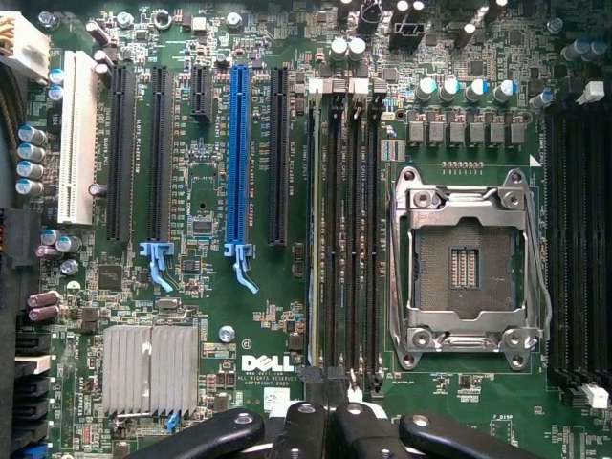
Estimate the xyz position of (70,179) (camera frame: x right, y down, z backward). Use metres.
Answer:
(-0.116, -0.027, -0.185)

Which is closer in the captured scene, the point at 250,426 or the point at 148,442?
the point at 250,426

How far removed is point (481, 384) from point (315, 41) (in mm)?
200

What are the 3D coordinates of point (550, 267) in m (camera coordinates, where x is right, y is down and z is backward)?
(0.127, 0.017, -0.193)

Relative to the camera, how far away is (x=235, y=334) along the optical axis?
0.636 feet

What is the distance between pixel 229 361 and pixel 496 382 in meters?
0.138

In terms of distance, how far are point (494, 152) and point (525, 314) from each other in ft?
0.279

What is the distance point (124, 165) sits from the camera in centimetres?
19.2

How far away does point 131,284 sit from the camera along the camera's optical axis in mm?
195

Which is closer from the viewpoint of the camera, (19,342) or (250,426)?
(250,426)

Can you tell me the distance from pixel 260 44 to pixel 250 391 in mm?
183

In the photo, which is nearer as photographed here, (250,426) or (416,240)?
(250,426)

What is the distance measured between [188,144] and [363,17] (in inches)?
4.37

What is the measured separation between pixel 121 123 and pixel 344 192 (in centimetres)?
11.9

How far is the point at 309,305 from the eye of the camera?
190 millimetres

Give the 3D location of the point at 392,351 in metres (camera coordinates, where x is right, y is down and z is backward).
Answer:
(0.045, 0.060, -0.192)

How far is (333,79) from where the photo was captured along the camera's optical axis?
18.2 cm

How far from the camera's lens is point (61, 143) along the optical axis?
0.650 ft

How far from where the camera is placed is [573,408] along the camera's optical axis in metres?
0.192

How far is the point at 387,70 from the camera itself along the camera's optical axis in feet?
0.651

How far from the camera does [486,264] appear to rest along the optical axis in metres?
0.193
